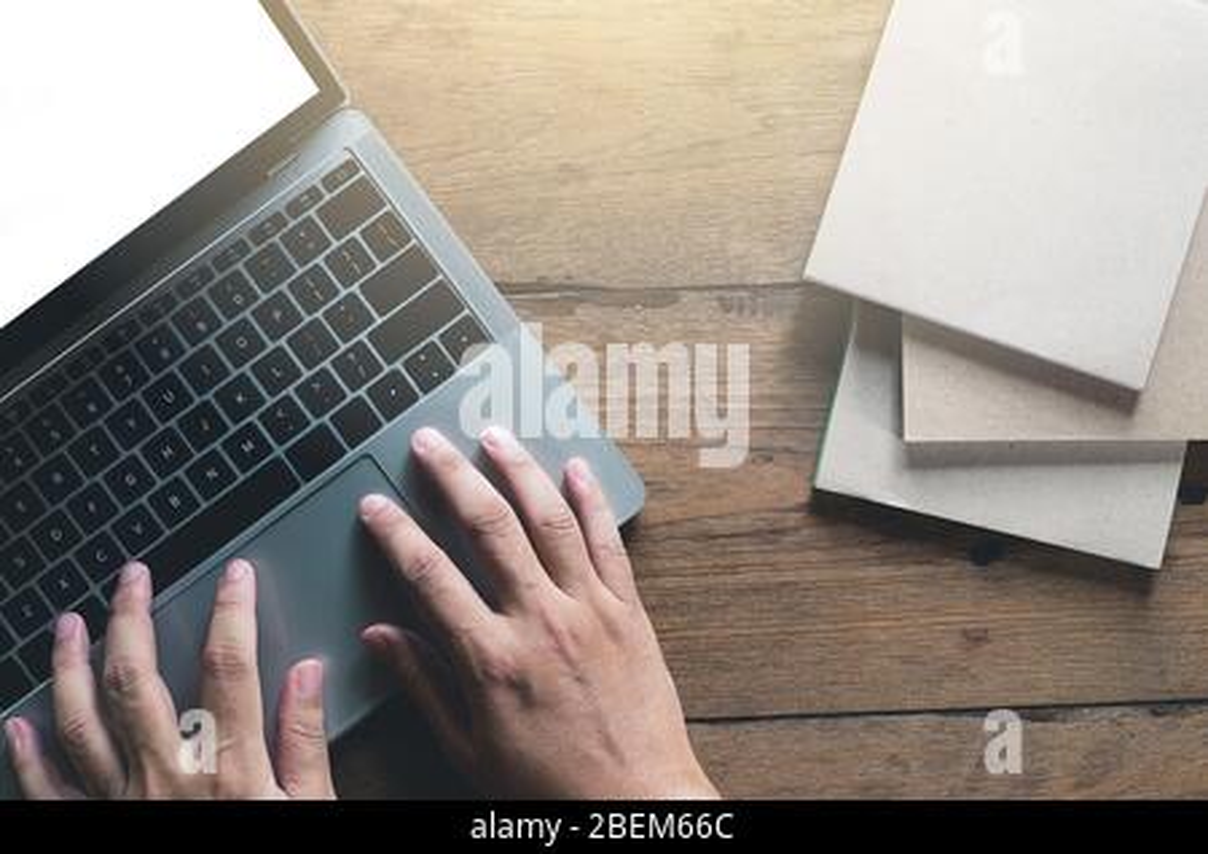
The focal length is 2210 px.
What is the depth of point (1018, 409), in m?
1.07
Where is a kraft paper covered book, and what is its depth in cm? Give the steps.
Location: (994, 473)
Edge pixels: (833, 412), (1169, 527)
Span in the image = √((1169 − 833)² + (527 − 412)²) = 355 px
Physical span ≈ 17.3 cm
Depth = focal length × physical span ÷ span in the image = 2210 × 17.3 ÷ 355 = 107.7 cm
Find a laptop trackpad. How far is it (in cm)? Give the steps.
Location: (304, 602)
Edge pixels: (189, 707), (401, 498)
Span in the image = √((401 − 189)² + (707 − 498)²) = 298 px
Physical span ≈ 14.0 cm
Depth = focal length × physical span ÷ span in the image = 2210 × 14.0 ÷ 298 = 103.8 cm
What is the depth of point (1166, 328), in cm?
107.3
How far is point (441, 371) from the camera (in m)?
1.04
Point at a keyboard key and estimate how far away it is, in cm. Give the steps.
Location: (221, 522)
Edge pixels: (154, 576), (288, 471)
Span in the image = √((288 − 154)² + (576 − 471)²) = 170 px
Physical span ≈ 8.0 cm
Depth = focal length × physical span ÷ span in the image = 2210 × 8.0 ÷ 170 = 104.0 cm
